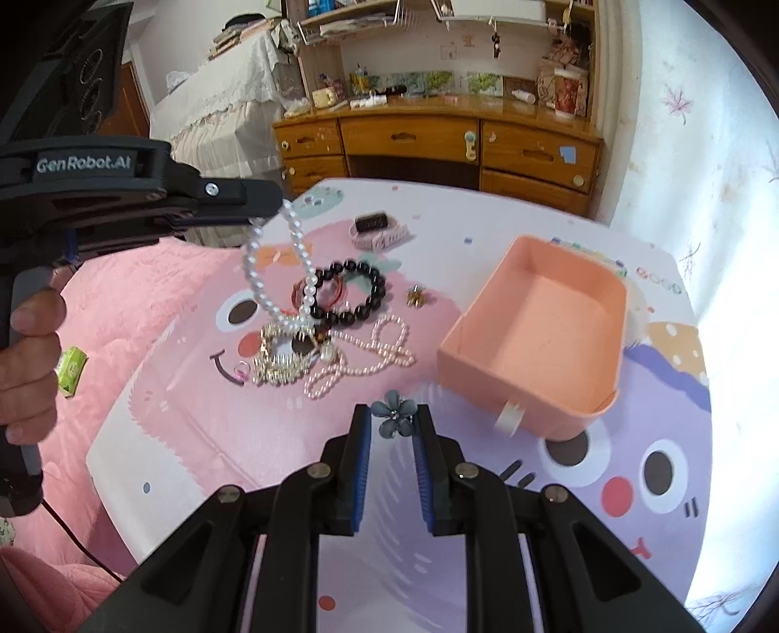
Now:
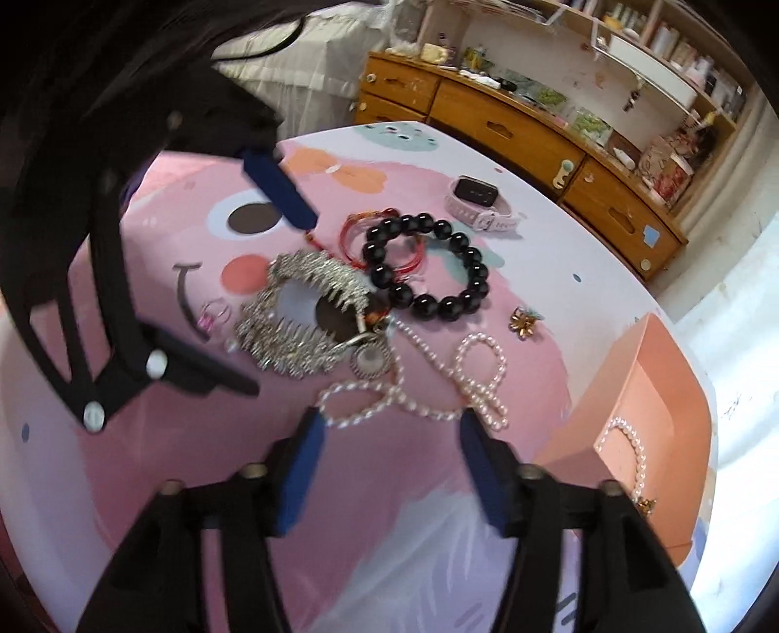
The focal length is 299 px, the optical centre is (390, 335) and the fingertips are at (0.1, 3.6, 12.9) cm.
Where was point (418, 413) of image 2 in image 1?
[356, 374]
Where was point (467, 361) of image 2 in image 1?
[381, 336]
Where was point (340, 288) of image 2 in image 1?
[298, 330]
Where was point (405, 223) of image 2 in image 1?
[323, 275]
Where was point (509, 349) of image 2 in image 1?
[409, 317]
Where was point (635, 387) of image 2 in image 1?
[539, 295]
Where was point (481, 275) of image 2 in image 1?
[378, 283]
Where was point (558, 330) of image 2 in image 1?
[450, 287]
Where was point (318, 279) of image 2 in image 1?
[286, 330]
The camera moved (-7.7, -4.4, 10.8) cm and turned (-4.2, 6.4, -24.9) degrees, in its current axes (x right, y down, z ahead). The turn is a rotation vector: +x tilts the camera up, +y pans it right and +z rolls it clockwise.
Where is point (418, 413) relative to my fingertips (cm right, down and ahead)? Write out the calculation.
Match in image 1: (356, 374)
Lens distortion: small
Without the rotation = (356, 374) rotated by (4.2, -6.4, 24.9) degrees = (314, 328)
Parallax in x = 314 − 418 = -104 px
Pixels from centre = 314 − 390 = -76 px
Depth = (focal length × move right − pixels from centre × move ahead) / parallax = (299 × (-7.7) − (-76) × 10.8) / (-104) = (-2302.3 − (-820.8)) / (-104) = -1481.5 / (-104) = 14.2 cm
Right of the camera = (x − centre x) × depth / focal length = (418 − 390) × 14.2 / 299 = 1.3 cm
Down from the camera = (y − centre y) × depth / focal length = (413 − 335) × 14.2 / 299 = 3.7 cm
From the fingertips = (right, down, depth) − fingertips = (1.3, 3.7, 14.2) − (0.1, 3.6, 12.9) = (1.2, 0.1, 1.3) cm
Between the fingers? maybe
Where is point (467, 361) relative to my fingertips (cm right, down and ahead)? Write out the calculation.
Match in image 1: (381, 336)
Lens distortion: small
Without the rotation = (381, 336) rotated by (4.2, -6.4, 24.9) degrees = (353, 303)
Parallax in x = 353 − 467 = -114 px
Pixels from centre = 353 − 390 = -37 px
Depth = (focal length × move right − pixels from centre × move ahead) / parallax = (299 × (-7.7) − (-37) × 10.8) / (-114) = (-2302.3 − (-399.6)) / (-114) = -1902.7 / (-114) = 16.7 cm
Right of the camera = (x − centre x) × depth / focal length = (467 − 390) × 16.7 / 299 = 4.3 cm
Down from the camera = (y − centre y) × depth / focal length = (361 − 335) × 16.7 / 299 = 1.5 cm
From the fingertips = (right, down, depth) − fingertips = (4.3, 1.5, 16.7) − (0.1, 3.6, 12.9) = (4.2, -2.1, 3.8) cm
Between the fingers? no
